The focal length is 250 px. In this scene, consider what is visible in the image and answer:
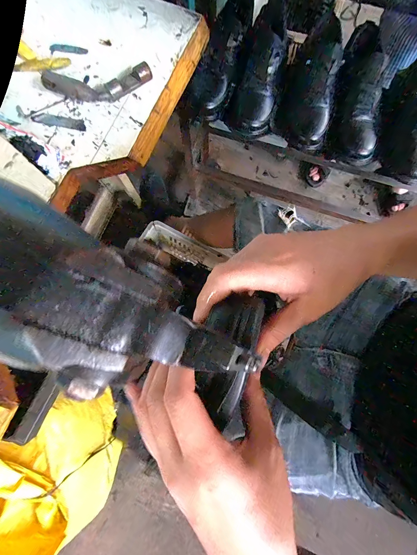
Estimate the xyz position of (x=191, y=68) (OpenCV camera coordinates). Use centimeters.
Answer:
(-2.9, -36.5, 43.4)

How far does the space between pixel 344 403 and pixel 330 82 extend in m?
0.632

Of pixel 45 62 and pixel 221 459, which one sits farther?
pixel 45 62

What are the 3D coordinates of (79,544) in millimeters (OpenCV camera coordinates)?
(-454, 937, 873)

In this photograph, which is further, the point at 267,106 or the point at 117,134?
the point at 267,106

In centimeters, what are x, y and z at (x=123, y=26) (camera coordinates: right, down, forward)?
(-14.4, -42.3, 41.9)

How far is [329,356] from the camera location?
44.0cm

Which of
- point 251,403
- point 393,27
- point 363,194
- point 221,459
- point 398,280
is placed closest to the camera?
point 221,459

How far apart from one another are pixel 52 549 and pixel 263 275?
0.871 m

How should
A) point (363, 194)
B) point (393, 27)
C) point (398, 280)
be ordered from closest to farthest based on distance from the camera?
point (398, 280), point (393, 27), point (363, 194)

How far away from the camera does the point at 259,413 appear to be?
7.45 inches

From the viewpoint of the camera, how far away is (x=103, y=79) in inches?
15.72

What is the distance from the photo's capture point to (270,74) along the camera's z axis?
53.8 centimetres

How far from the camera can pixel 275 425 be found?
431mm

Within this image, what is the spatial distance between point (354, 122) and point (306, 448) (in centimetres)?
64.9

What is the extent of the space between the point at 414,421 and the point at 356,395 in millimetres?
72

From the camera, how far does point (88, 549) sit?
2.870 ft

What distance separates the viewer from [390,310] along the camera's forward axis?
385 mm

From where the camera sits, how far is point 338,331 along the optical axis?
440 millimetres

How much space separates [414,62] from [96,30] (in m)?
0.655

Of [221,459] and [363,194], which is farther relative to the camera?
[363,194]

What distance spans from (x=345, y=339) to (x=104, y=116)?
540 millimetres

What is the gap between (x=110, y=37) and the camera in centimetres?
41.5
